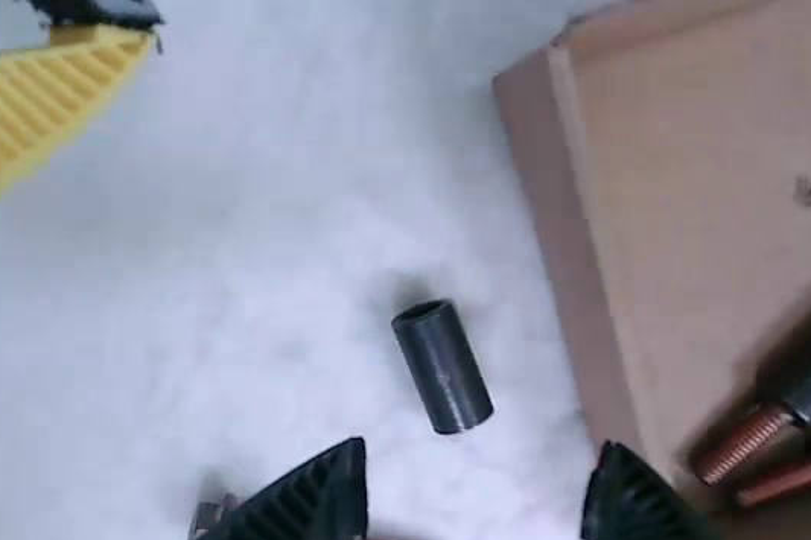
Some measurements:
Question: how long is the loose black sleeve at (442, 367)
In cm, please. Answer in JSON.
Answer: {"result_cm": 3.6}

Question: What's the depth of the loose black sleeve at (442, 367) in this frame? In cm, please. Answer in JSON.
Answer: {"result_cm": 17.8}

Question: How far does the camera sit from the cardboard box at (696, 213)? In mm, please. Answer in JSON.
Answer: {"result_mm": 198}

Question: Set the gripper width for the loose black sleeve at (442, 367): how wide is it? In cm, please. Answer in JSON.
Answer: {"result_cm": 1.7}

